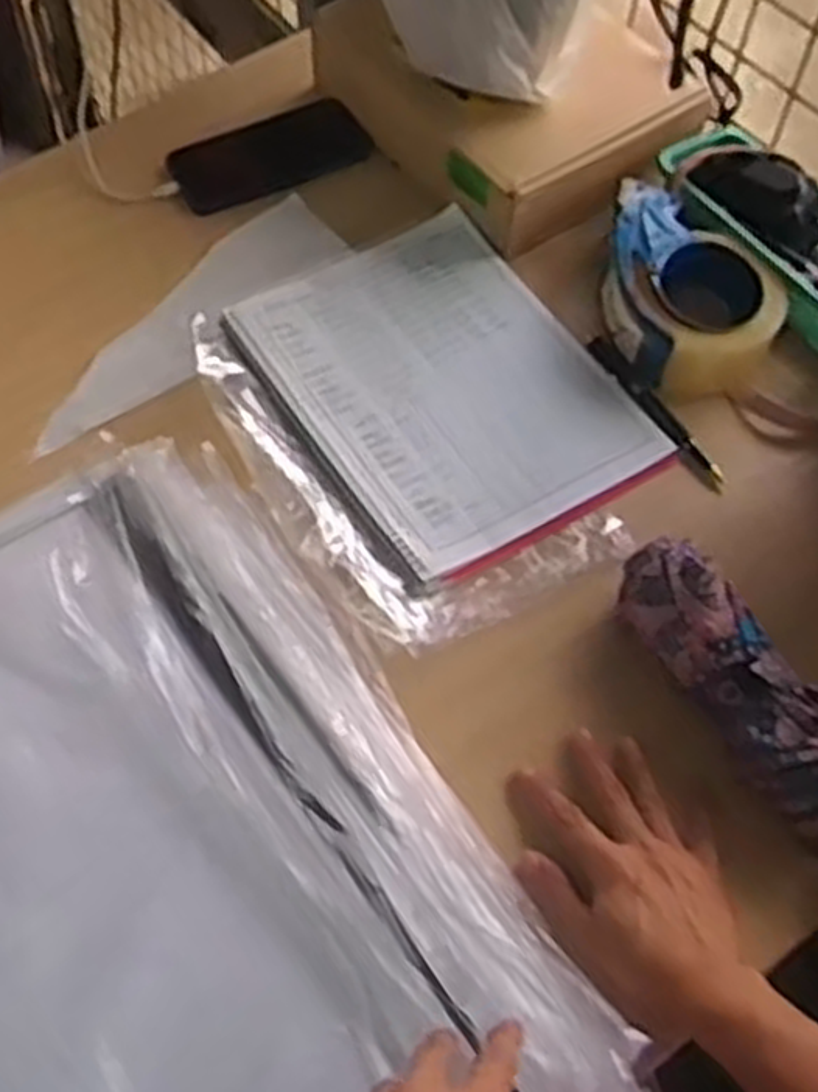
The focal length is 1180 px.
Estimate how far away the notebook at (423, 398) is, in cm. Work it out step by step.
Edge pixels: (356, 252), (552, 529)
Physical size: about 24.3 cm
Size in pixels = sqrt((552 - 356)^2 + (529 - 252)^2) = 339 px
Distance from the camera = focal length * physical size / size in pixels = 1180 * 24.3 / 339 = 84.6 cm
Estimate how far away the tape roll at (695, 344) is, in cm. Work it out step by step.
Edge pixels: (701, 232), (701, 398)
Physical size: about 12.1 cm
Size in pixels = 398 - 232 = 166 px
Distance from the camera = focal length * physical size / size in pixels = 1180 * 12.1 / 166 = 86.0 cm
